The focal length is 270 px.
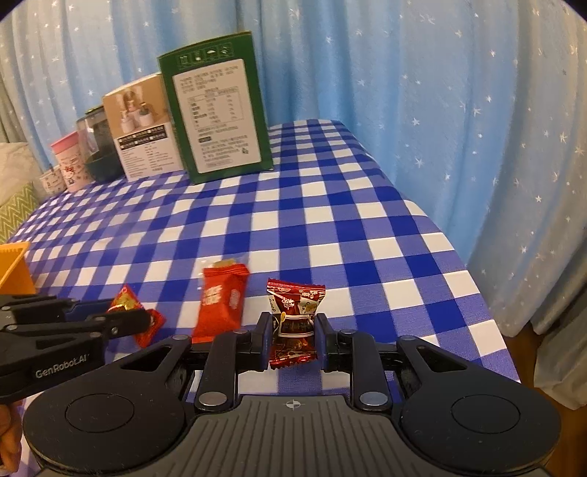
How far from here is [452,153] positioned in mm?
592

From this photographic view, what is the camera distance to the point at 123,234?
315 mm

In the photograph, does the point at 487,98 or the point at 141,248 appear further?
the point at 487,98

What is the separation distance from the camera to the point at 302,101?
0.573 meters

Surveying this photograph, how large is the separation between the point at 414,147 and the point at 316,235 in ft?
1.711

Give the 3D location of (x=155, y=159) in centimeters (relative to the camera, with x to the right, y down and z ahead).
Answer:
(-25.2, -17.2, 43.6)

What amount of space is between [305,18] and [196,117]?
360mm

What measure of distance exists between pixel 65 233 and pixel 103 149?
227mm

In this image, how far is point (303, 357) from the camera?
0.131m

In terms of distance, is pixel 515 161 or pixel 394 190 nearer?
pixel 394 190

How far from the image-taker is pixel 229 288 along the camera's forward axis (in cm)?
19.4

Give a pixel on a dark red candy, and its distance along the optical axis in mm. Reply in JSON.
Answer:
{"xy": [295, 319], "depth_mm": 138}

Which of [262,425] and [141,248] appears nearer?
[262,425]

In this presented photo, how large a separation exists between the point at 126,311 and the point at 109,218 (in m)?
0.273

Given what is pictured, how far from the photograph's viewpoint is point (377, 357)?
0.248ft

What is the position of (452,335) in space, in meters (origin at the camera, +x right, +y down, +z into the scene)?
(0.116, 0.060, 0.169)

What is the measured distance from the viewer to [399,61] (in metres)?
0.479

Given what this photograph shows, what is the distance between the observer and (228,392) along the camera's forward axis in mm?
59
